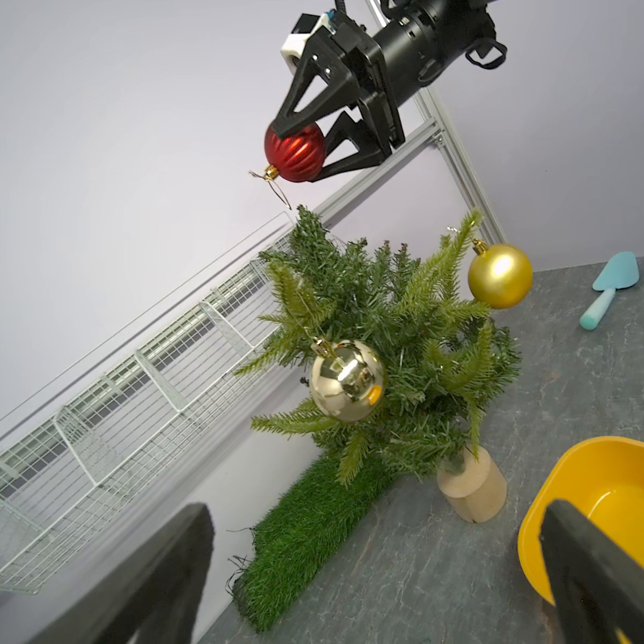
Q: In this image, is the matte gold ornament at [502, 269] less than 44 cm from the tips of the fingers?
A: Yes.
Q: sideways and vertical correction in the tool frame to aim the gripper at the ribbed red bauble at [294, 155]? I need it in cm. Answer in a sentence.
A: To line the gripper up with the ribbed red bauble at [294, 155] in its own frame, it should move 6.6 cm left and 6.4 cm up.
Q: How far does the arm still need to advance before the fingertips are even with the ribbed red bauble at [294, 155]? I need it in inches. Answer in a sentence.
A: The axial distance from the jaws to the ribbed red bauble at [294, 155] is 11.2 in.
